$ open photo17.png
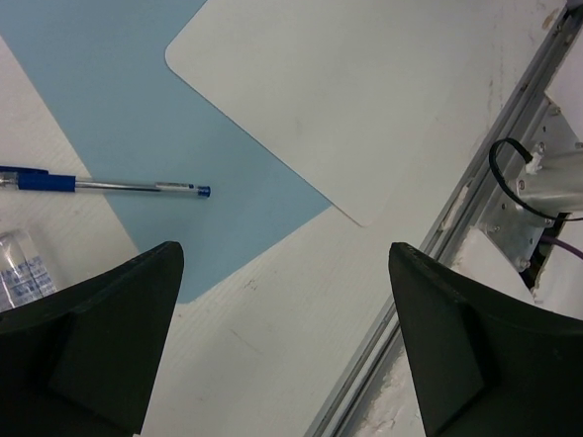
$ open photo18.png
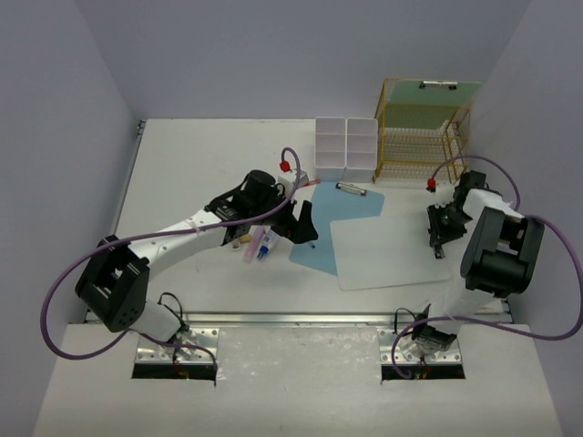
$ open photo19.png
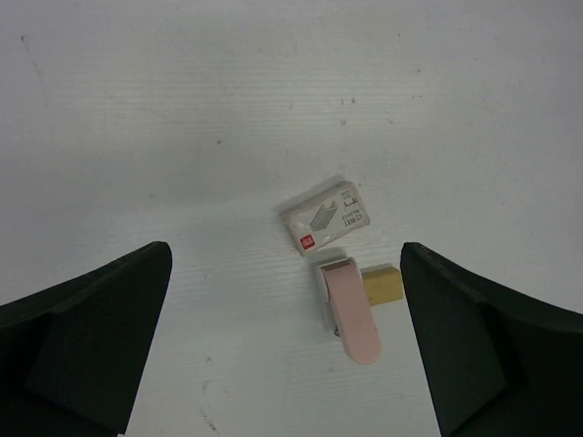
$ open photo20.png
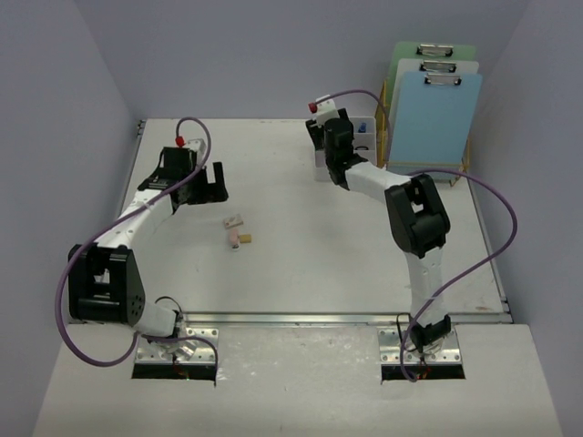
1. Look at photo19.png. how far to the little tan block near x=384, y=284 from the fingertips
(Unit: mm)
150 millimetres
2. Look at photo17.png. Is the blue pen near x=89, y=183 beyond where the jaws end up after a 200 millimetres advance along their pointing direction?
no
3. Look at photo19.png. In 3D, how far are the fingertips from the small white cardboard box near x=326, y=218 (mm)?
112 millimetres
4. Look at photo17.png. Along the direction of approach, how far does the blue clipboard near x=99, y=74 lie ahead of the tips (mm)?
142 millimetres
